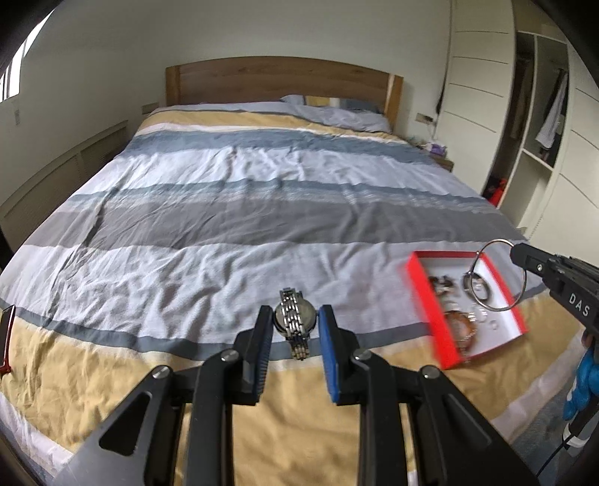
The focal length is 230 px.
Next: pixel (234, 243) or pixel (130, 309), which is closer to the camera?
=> Pixel (130, 309).
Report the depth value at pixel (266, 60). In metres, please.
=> 1.223 meters.
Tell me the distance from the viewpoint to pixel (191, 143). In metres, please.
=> 0.861 meters.
